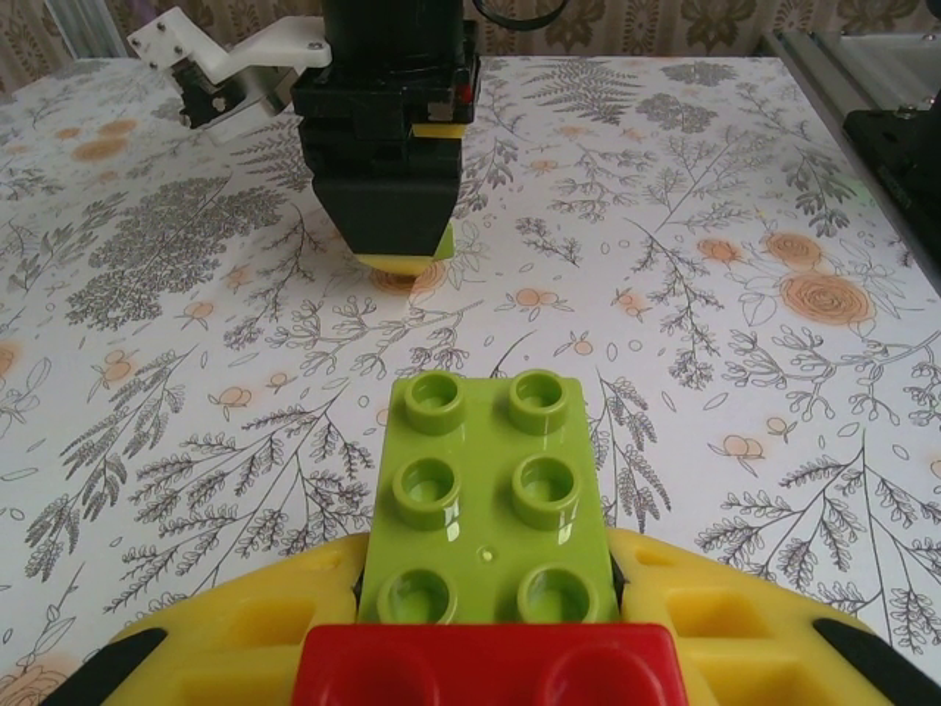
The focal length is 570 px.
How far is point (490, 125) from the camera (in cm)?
42.8
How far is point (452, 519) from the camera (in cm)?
7.7
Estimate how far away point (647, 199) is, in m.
0.34
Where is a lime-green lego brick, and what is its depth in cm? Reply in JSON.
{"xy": [485, 441], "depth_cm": 8.6}
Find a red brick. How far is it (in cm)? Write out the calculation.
Pixel: (485, 665)
Edges: (300, 664), (678, 664)
Apparent span = 678 − 300 = 378 px
True span ≈ 3.6 cm
Distance = focal length × true span ÷ apparent span = 570 × 3.6 ÷ 378 = 5.4 cm
